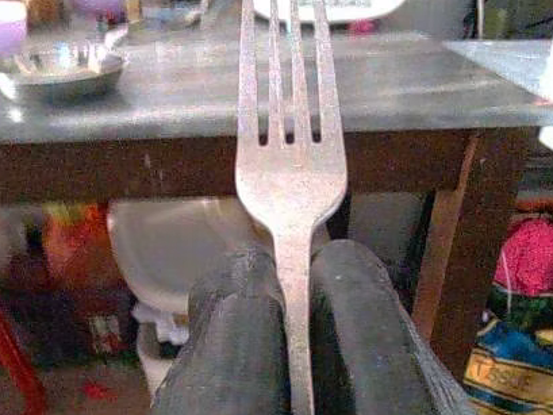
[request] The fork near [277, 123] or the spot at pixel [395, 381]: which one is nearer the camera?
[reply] spot at pixel [395, 381]
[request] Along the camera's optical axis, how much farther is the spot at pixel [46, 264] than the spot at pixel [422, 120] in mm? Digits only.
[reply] 609
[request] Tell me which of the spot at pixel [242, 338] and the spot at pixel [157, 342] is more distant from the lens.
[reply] spot at pixel [157, 342]
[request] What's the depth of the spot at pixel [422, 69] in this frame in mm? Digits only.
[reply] 634
